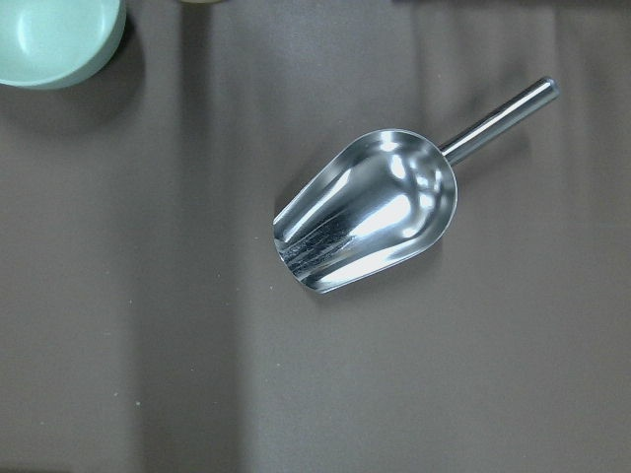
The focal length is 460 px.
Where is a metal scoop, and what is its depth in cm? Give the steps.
Position in the image: (364, 212)
Endpoints: (397, 129), (447, 228)
Size in the image = √((447 - 397)² + (228 - 129)²) = 111 px
Real size ≈ 8.3 cm
Distance from the camera = focal length × real size / size in the image = 460 × 8.3 / 111 = 34.4 cm
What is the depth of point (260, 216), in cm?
37.5
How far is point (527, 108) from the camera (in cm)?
33.5
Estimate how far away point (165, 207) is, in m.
0.374
